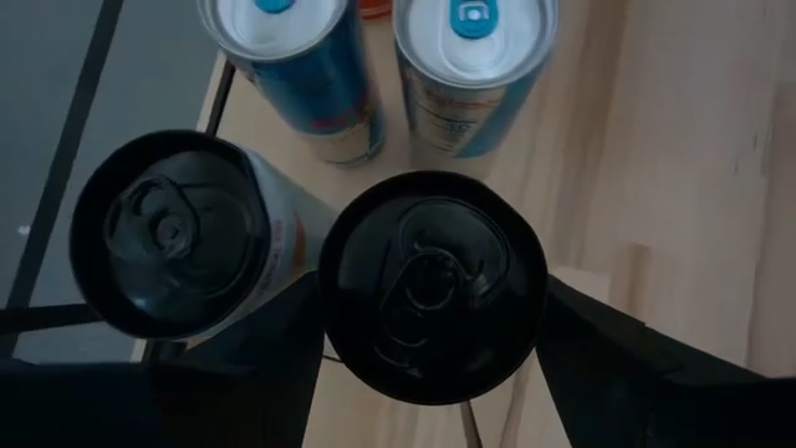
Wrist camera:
Along the hand's own axes, what displacement gets it to the canned beverage located at (x=291, y=41)?

45 mm left / 68 mm up / 44 mm forward

Find the left/right offset of the dark lid located at (x=432, y=271) relative to the tips of the gripper.

3 mm left

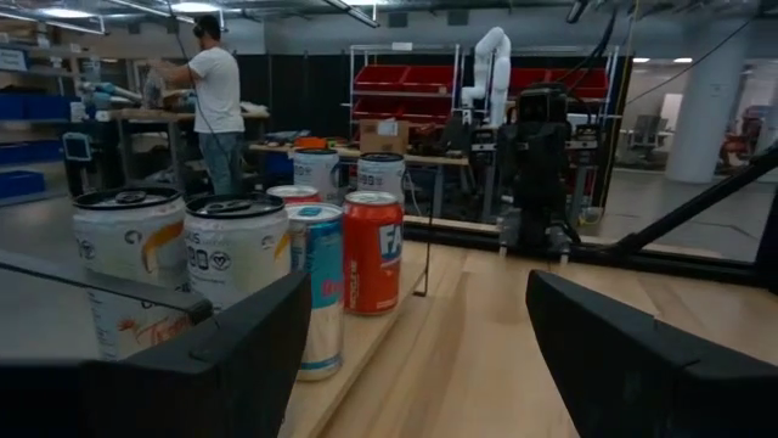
Find the left/right offset of the dark lid located at (x=258, y=205) relative to the tips of the gripper.

86 mm left

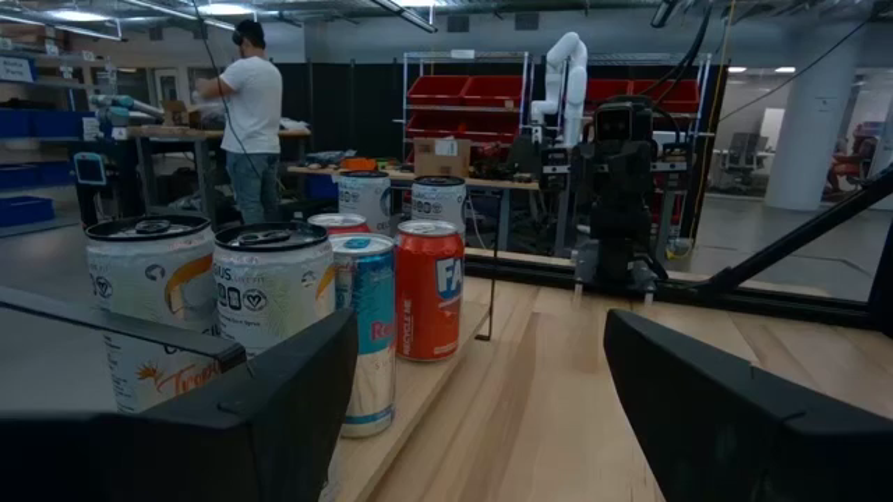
Find the left/right offset of the dark lid located at (x=265, y=237) relative to the tips of the gripper.

99 mm left

